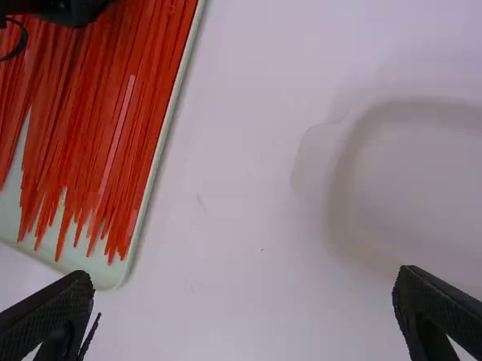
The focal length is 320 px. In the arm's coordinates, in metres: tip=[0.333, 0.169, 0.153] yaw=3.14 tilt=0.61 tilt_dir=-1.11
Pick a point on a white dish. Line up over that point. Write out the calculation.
White dish: at (420, 191)
Spot straight below the gripper: (311, 227)
Gap right in the picture ≈ 0.086 m
Gap up in the picture ≈ 0.029 m
Picture right, in the arm's axes = (cos(yaw), sin(yaw)) = (cos(3.14), sin(3.14)) = (-1.000, 0.002)
Picture up, in the arm's axes = (-sin(yaw), cos(yaw)) = (-0.002, -1.000)
Move = gap right × picture right + gap up × picture up = 0.086 × (-1.000, 0.002) + 0.029 × (-0.002, -1.000) = (-0.086, -0.029) m
Target = tip + move = (0.333, 0.169) + (-0.086, -0.029) = (0.247, 0.140) m
Distance to move = √((-0.086)² + (-0.029)²) = 0.091 m
Lined up to begin with (within 0.02 m)? 0.091 ≥ 0.02, so no
